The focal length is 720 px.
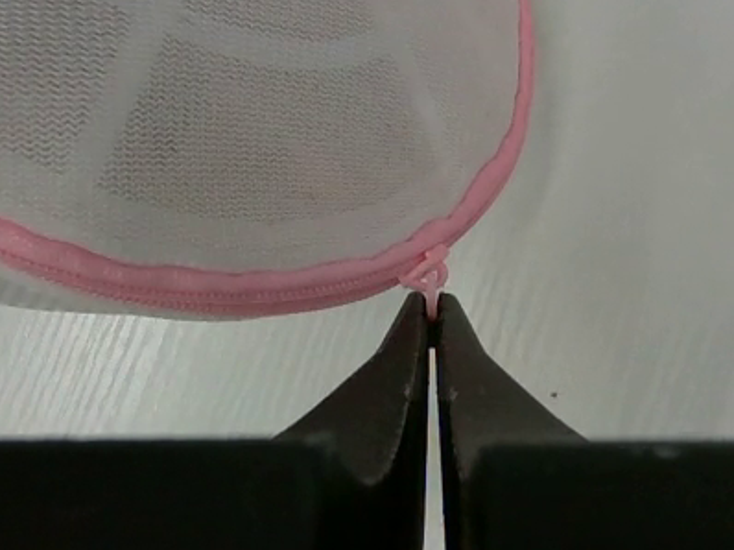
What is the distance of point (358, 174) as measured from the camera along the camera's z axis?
205 millimetres

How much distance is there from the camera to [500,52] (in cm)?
20.9

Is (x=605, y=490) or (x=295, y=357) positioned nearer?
(x=605, y=490)

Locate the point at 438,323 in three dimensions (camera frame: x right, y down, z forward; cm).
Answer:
(1.3, 0.9, 13.1)

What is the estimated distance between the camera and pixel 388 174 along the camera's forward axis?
206 millimetres

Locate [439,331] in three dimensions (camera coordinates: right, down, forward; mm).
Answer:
(13, 10, 126)

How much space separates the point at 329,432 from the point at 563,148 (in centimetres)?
15.8

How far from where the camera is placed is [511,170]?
21.3 centimetres

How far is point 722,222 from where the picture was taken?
21.8cm

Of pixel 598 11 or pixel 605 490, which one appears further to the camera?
pixel 598 11

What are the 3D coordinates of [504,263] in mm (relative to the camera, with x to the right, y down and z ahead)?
(42, -4, 219)

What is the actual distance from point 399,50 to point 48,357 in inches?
5.37

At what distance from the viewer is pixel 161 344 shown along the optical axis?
0.729 ft

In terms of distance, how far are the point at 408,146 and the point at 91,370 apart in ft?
0.374

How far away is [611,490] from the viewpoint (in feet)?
0.108

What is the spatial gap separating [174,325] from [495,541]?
0.646ft

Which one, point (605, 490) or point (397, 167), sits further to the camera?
point (397, 167)

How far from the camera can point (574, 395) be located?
0.222m

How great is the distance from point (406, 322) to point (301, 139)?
89mm

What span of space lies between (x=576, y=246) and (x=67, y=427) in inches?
6.33

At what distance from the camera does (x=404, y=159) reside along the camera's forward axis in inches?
8.14
